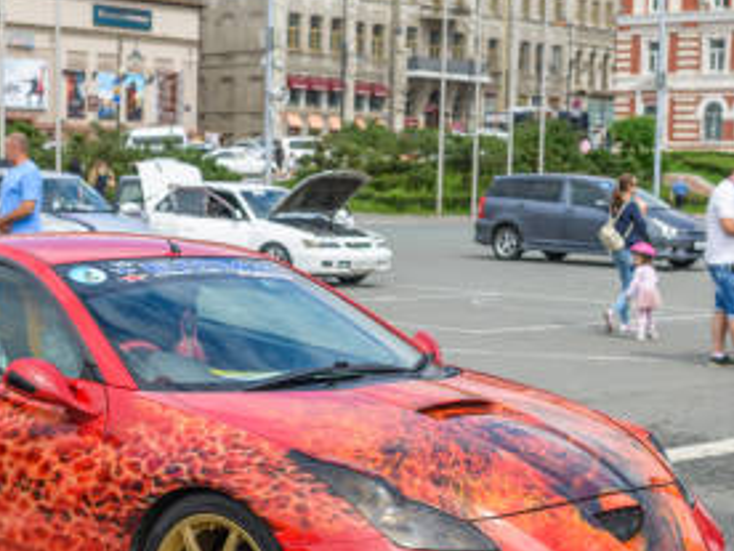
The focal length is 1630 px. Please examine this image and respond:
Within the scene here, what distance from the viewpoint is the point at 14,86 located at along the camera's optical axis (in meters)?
76.9

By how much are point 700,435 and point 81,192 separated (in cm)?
1510

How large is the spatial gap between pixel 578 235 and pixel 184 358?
25.9 metres

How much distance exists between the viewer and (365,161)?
57.0 m

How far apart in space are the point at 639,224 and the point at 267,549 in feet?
46.9

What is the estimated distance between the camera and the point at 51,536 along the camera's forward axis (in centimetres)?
516

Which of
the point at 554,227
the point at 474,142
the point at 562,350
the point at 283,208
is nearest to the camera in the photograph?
the point at 562,350

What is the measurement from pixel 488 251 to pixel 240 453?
99.5 ft

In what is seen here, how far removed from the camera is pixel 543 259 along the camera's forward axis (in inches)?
1285

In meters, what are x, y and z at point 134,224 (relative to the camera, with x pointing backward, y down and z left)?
(-23.77, -0.74, 3.41)

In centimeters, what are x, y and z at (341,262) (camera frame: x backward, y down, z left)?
(-2453, -20, 38)

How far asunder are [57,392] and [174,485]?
57 cm

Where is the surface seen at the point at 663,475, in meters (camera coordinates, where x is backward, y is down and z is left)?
(-5.24, 0.64, -0.95)

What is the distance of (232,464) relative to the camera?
4.72m

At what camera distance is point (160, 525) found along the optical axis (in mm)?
4873

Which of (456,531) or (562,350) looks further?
(562,350)

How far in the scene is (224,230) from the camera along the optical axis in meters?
25.4

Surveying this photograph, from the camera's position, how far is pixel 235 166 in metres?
60.6

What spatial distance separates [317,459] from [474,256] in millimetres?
28195

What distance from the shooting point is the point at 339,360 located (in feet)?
18.7

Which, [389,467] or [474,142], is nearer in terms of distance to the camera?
[389,467]

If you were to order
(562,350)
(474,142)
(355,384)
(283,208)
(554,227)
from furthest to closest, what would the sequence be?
(474,142) > (554,227) > (283,208) > (562,350) > (355,384)

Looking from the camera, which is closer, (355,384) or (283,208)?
(355,384)
